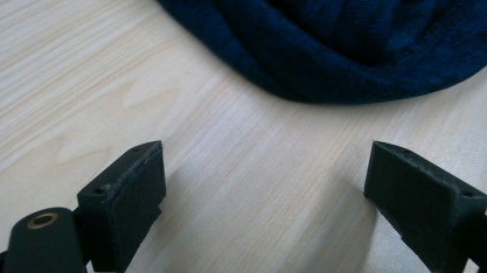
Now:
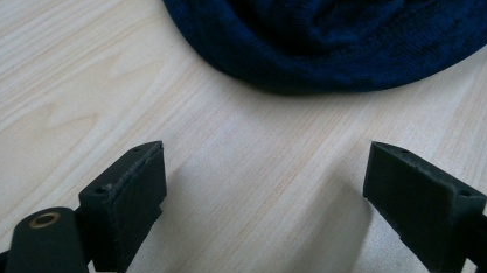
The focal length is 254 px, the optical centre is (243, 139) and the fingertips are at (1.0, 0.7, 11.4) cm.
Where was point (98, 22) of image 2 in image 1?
[111, 48]
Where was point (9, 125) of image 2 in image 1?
[17, 160]
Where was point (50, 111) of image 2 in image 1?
[61, 144]
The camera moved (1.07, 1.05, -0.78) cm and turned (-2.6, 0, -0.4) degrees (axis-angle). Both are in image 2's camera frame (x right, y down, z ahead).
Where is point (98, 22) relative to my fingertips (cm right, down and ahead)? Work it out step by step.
Same point in image 1: (111, 48)
Lens distortion: small
With the camera's turn undone = (111, 48) rotated by (2.6, 0, 0.4) degrees = (109, 34)
Parallax in y = 34 − 22 = 12 px
Pixels from centre = 34 − 139 = -105 px
Depth = (focal length × move down − pixels from centre × move ahead) ÷ parallax = (254 × 1.05 − (-105) × (-0.78)) ÷ 12 = (266.7 − 81.9) ÷ 12 = 184.8 ÷ 12 = 15.4 cm
Right of the camera = (x − centre x) × depth ÷ focal length = (98 − 243) × 15.4 ÷ 254 = -8.8 cm
Down from the camera = (y − centre y) × depth ÷ focal length = (22 − 139) × 15.4 ÷ 254 = -7.1 cm
From the fingertips = (right, down, depth) − fingertips = (-8.8, -7.1, 15.4) − (1.0, 0.7, 11.4) = (-9.8, -7.8, 4.0) cm
Between the fingers? no
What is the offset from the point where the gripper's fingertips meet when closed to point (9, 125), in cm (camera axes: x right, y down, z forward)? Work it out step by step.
Same point in image 1: (17, 160)
Lens distortion: small
With the camera's turn undone = (17, 160) rotated by (2.6, 0, 0.4) degrees = (17, 147)
Parallax in y = 147 − 125 = 22 px
Pixels from centre = 147 − 139 = 8 px
Depth = (focal length × move down − pixels from centre × move ahead) ÷ parallax = (254 × 1.05 − 8 × (-0.78)) ÷ 22 = (266.7 − (-6.24)) ÷ 22 = 272.94 ÷ 22 = 12.4 cm
Right of the camera = (x − centre x) × depth ÷ focal length = (9 − 243) × 12.4 ÷ 254 = -11.4 cm
Down from the camera = (y − centre y) × depth ÷ focal length = (125 − 139) × 12.4 ÷ 254 = -0.7 cm
From the fingertips = (right, down, depth) − fingertips = (-11.4, -0.7, 12.4) − (1.0, 0.7, 11.4) = (-12.4, -1.4, 1.0) cm
Between the fingers? no
